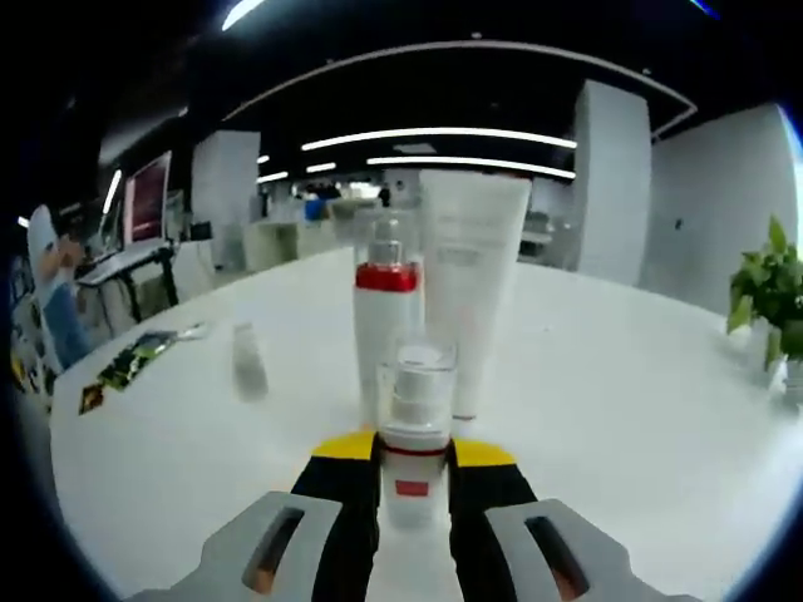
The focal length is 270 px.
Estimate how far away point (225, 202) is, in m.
3.008
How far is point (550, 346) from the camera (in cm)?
34.0
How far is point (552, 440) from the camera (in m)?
0.188
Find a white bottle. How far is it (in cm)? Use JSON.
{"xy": [385, 241], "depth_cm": 15.1}
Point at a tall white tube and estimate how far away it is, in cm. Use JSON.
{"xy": [474, 212], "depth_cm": 12.7}
